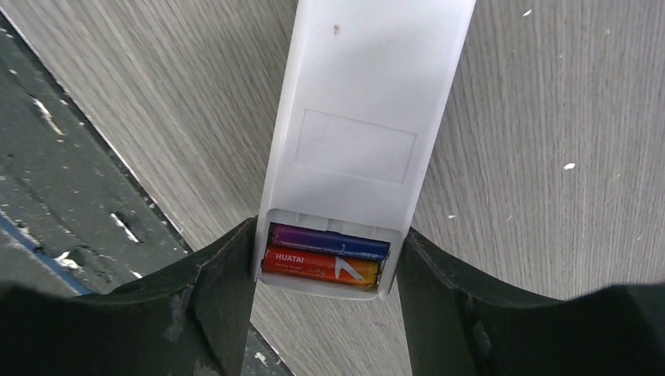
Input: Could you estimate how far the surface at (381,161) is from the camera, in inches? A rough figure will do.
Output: I'd estimate 5 inches.
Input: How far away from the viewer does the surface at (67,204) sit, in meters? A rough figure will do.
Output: Its depth is about 0.15 meters.
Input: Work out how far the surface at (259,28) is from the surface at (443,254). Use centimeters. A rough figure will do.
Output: approx 10 centimeters
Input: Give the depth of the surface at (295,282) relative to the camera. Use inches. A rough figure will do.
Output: Looks like 5 inches.
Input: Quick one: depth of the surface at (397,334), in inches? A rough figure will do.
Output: It's 9 inches away.
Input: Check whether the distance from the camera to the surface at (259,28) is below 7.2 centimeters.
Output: no
